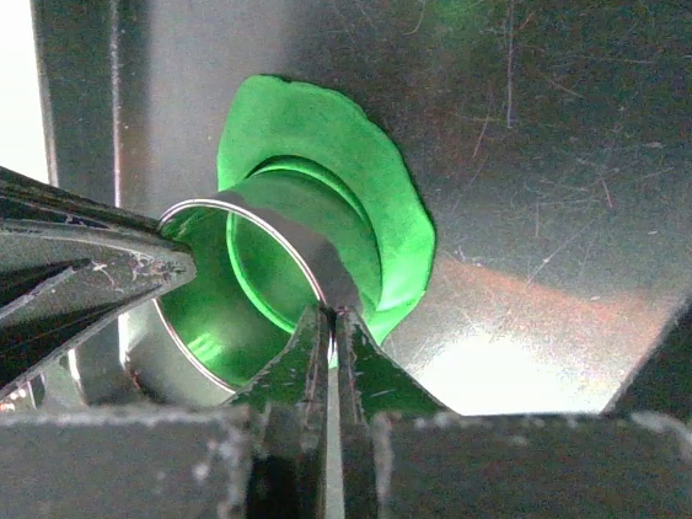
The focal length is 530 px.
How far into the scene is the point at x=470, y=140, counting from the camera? Approximately 141 millimetres.
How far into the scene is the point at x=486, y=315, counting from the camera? Approximately 160 millimetres.
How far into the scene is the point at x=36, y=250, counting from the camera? Approximately 138 millimetres.
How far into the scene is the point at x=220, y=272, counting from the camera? Approximately 191 millimetres.
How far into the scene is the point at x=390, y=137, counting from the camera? Approximately 153 millimetres.
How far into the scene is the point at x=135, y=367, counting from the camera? Approximately 293 millimetres.
